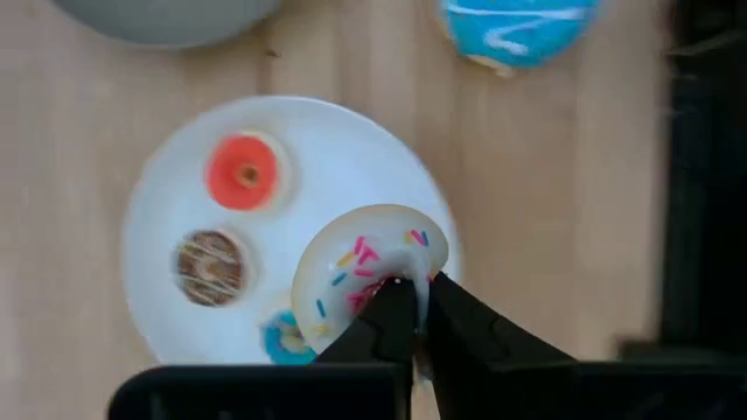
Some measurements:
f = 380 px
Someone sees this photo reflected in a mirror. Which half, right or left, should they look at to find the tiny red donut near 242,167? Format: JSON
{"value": "right"}
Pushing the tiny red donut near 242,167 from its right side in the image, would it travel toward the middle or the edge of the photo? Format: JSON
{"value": "the edge"}
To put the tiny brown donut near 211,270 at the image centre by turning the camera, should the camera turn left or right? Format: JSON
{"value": "left"}
